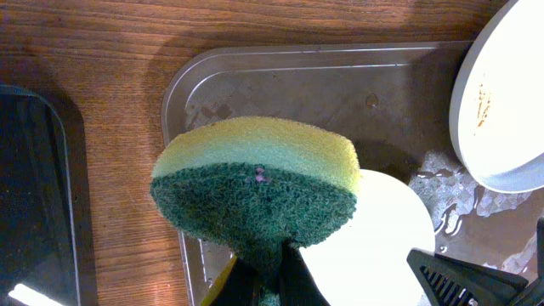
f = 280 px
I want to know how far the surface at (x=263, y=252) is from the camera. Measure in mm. 78 mm
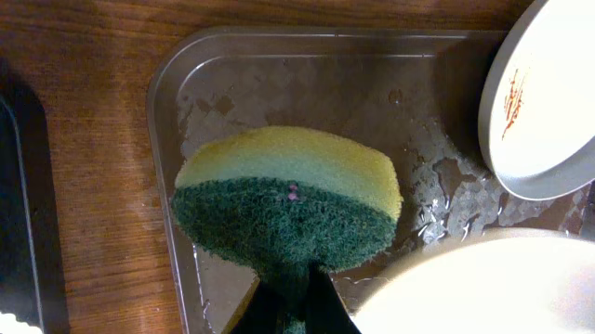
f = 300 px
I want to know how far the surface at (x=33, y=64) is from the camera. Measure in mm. 159 mm
